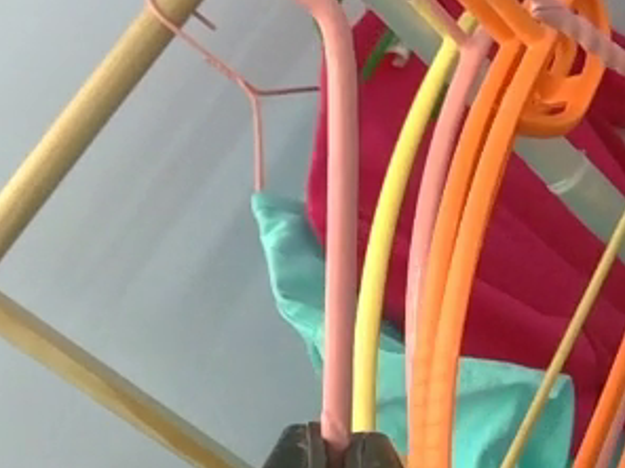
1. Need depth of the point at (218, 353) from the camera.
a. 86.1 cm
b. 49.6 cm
a.
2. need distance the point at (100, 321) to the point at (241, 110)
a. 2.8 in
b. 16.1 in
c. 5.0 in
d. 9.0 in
d.
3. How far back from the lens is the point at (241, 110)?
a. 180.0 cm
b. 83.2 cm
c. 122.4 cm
b.
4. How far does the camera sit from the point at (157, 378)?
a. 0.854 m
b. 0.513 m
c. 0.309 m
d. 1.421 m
a.
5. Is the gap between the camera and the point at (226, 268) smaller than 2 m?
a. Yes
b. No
a.
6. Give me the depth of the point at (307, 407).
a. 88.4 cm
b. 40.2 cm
a.
